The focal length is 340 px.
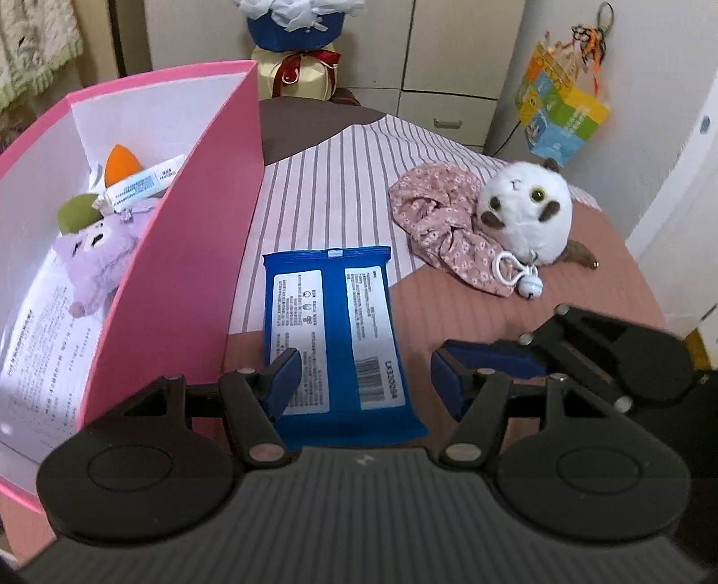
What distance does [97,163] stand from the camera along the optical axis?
9.75 inches

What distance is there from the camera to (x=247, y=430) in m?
0.066

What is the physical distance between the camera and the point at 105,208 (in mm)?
197

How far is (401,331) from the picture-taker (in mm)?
204

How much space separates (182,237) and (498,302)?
0.664 ft

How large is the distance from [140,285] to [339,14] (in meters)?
0.649

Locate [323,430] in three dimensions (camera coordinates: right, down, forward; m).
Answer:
(-0.018, 0.070, 0.143)

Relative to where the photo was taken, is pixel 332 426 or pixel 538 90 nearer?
pixel 332 426

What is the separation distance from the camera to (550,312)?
22.5 cm

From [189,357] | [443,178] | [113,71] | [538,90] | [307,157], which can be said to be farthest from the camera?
[113,71]

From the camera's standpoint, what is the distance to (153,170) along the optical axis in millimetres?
219

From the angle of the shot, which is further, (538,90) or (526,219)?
(538,90)

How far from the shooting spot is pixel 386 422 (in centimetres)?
14.8

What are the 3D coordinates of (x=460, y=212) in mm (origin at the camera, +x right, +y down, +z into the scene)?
(72, -49, 239)

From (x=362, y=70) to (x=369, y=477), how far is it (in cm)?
95.3

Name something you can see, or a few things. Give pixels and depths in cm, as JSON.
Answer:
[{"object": "blue wipes pack", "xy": [334, 332], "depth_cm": 17.6}, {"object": "white plush", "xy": [524, 219], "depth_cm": 20.8}, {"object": "pink box", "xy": [188, 250], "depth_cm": 12.5}]

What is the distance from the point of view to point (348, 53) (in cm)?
74.2

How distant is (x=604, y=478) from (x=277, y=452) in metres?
0.066
